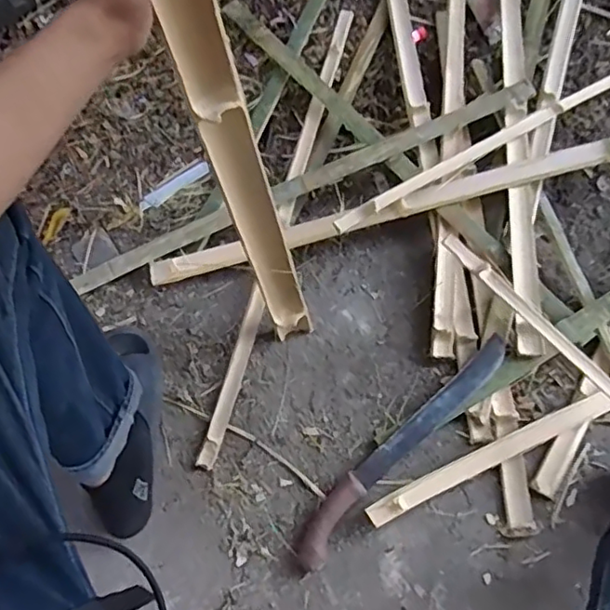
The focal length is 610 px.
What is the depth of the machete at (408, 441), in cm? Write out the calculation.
Opposite edges: (500, 336), (297, 559)
True size ≈ 41.0 cm
Size in the image = √((500 - 297)² + (559 - 336)²) = 302 px
Distance from the camera = focal length × true size / size in the image = 610 × 41.0 / 302 = 82.8 cm
